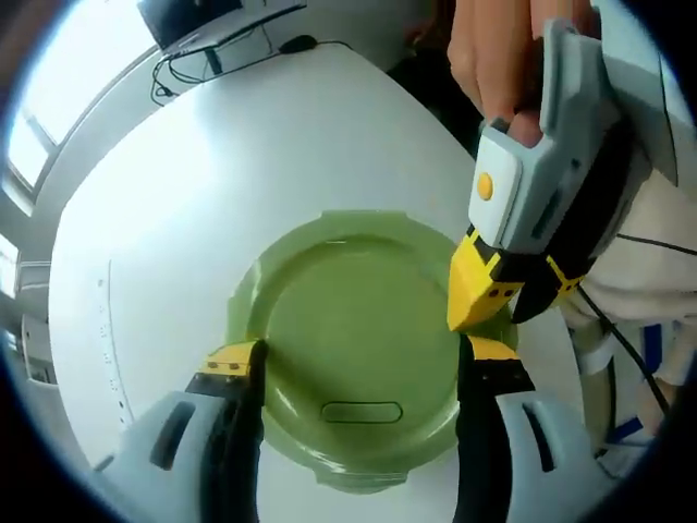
Question: Depth-wise, which is further back, pixel (294, 151) or pixel (178, 318)?
Answer: Pixel (294, 151) is further away.

Question: Depth reading at the white table near (218, 165), in metres?
Answer: Estimated at 0.261 m.

Question: How far is pixel (362, 354) from where the picture was taken, in metres?
Answer: Around 0.117 m.

Question: the depth at pixel (438, 306), in metres?
Answer: 0.125 m, roughly.

Question: Depth reading at pixel (267, 187), in metres?
Answer: 0.243 m or so.

